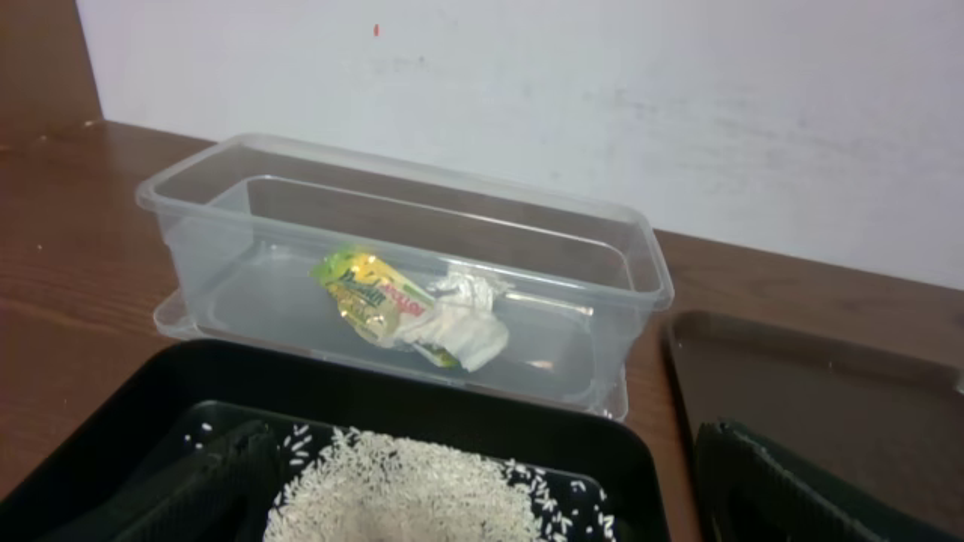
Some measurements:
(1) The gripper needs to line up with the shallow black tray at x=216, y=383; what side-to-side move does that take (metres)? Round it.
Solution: Roughly 0.16 m to the left for the shallow black tray at x=216, y=383.
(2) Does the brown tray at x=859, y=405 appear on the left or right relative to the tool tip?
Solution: I'd say right.
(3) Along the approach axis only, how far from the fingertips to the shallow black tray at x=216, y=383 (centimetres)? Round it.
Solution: Roughly 15 cm.
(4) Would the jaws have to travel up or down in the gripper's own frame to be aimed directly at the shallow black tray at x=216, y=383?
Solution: In the end effector's frame, the vertical direction toward the shallow black tray at x=216, y=383 is down.
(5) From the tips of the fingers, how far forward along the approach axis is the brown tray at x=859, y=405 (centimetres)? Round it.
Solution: Close to 23 cm.
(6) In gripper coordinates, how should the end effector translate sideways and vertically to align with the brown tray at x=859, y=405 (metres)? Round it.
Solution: In the tool frame, pointing the fingers straight at the brown tray at x=859, y=405 calls for a shift of 0.29 m to the right and 0.19 m down.
